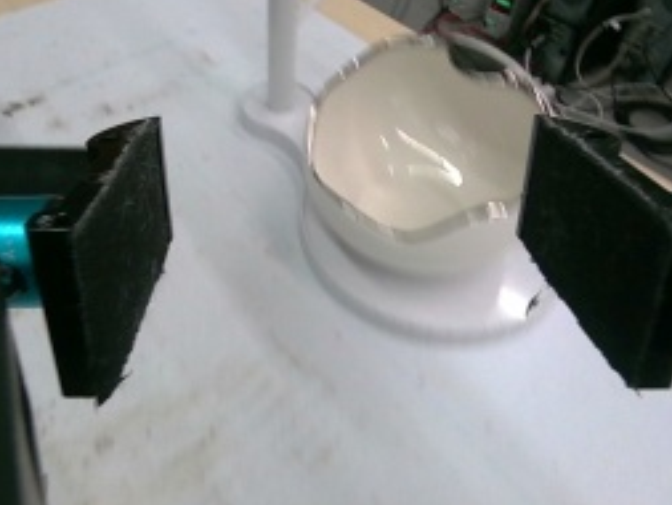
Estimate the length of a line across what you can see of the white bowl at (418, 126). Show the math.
Physical span: about 12.5 cm
Edge pixels: (390, 266), (445, 44)
Span in the image = sqrt((445 - 390)^2 + (266 - 44)^2) = 229 px
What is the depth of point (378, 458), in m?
0.27
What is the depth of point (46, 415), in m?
0.28
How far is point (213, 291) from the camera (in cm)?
33.3
